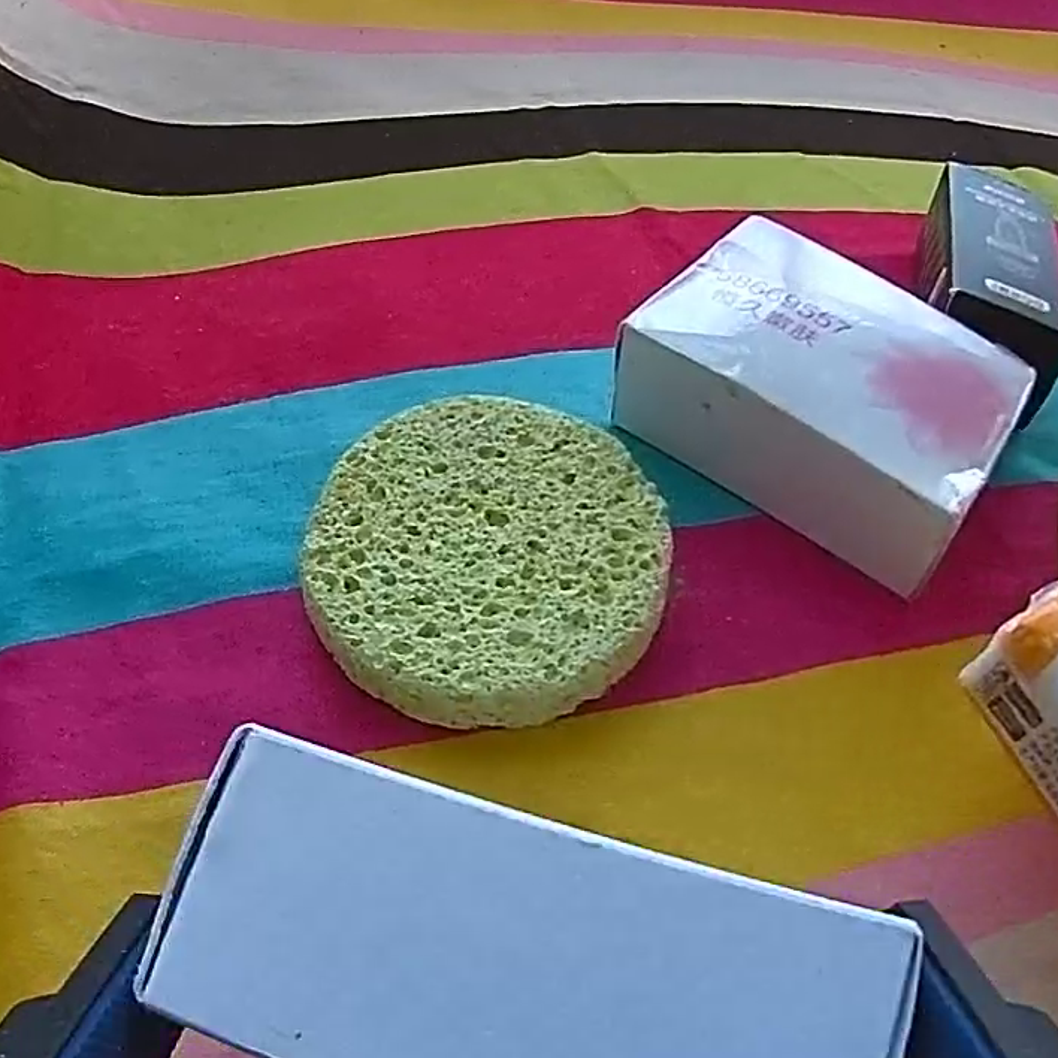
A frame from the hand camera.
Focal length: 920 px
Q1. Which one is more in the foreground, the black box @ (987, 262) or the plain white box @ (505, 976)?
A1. the plain white box

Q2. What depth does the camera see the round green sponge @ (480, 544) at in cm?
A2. approx. 19.1 centimeters

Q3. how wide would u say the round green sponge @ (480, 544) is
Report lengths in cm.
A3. approx. 7.6 centimeters

